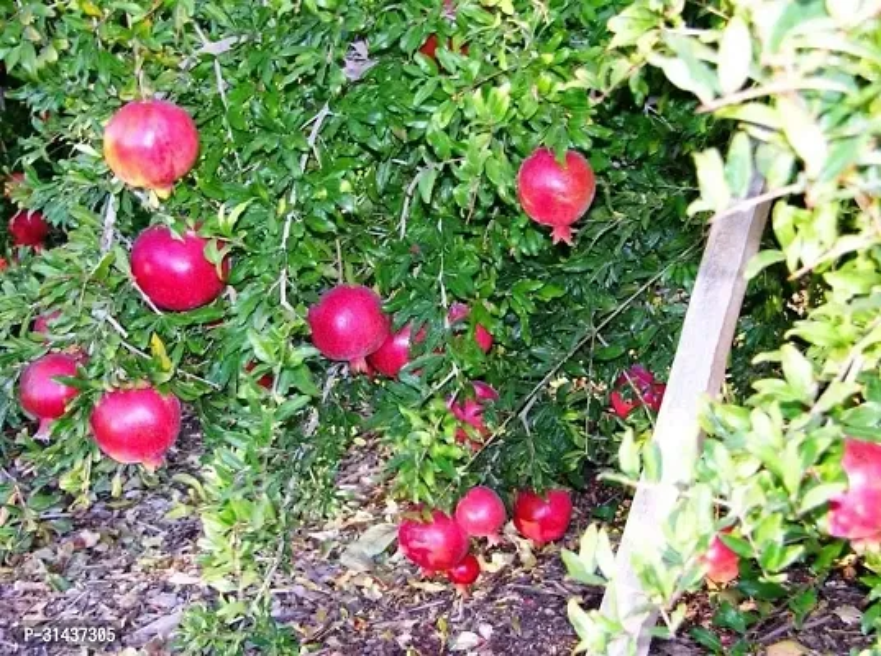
**Question:** What distance separates the ripe pomegranate at (x=176, y=269) from the camera? Measure in feet. Roughly is fine.
**Answer:** 5 feet

**Question:** How far off is the pomegranate fruit at (x=555, y=191) from whoever took this picture? Measure in feet. Roughly is fine.
**Answer:** 5 feet

**Question:** depth from camera for the spot at pixel (x=184, y=212)
Measure in feet. Roughly is fine.
**Answer:** 5 feet

